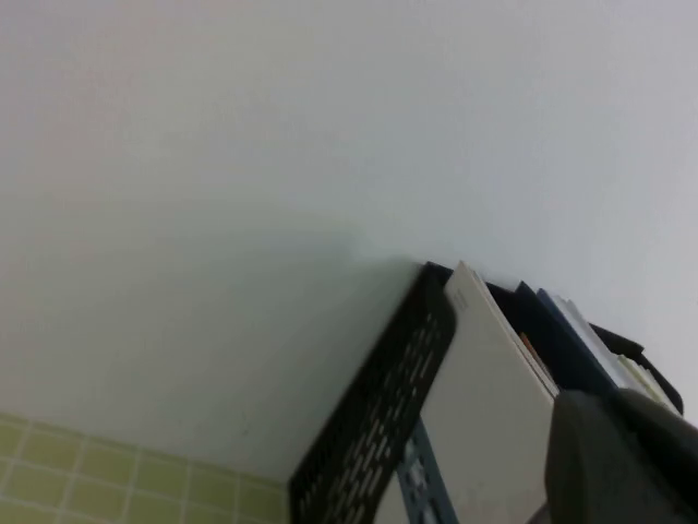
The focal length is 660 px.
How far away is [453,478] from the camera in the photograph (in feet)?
1.419

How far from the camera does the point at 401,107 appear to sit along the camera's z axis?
0.505m

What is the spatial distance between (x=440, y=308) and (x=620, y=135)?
0.664ft

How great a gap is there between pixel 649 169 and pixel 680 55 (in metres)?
0.093

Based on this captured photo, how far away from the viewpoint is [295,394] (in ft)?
2.077

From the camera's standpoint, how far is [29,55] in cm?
45.4

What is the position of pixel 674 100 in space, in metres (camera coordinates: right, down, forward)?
(0.256, -0.134, 0.531)

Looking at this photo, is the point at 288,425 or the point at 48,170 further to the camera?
the point at 288,425

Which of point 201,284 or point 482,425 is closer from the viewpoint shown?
point 482,425

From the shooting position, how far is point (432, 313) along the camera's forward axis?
0.529m

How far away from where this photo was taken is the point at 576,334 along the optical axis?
1.759 feet

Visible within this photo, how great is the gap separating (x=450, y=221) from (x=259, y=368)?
8.73 inches

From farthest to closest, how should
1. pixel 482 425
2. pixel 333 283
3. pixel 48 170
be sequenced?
1. pixel 333 283
2. pixel 48 170
3. pixel 482 425

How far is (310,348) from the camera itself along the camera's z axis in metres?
0.608

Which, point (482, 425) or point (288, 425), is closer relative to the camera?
point (482, 425)

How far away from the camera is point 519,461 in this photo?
0.381 m

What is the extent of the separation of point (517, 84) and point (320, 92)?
151mm

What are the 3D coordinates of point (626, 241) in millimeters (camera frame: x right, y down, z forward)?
(244, -25, 592)

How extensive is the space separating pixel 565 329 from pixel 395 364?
142 millimetres

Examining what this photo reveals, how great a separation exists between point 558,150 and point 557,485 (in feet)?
1.534

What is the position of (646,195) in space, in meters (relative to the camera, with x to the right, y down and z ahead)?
(0.252, -0.063, 0.570)

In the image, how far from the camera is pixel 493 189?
0.549m

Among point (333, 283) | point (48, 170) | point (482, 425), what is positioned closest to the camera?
point (482, 425)
